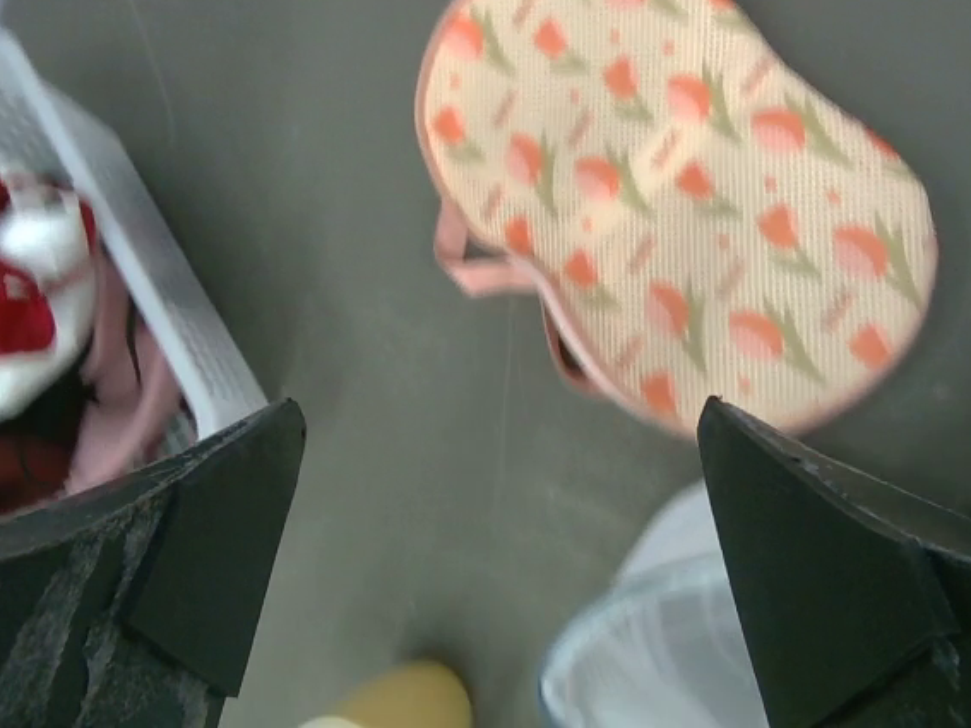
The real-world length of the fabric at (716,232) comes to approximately 12.4 inches.
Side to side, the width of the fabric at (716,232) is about 7.1 inches.
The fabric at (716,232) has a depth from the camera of 14.0 inches.
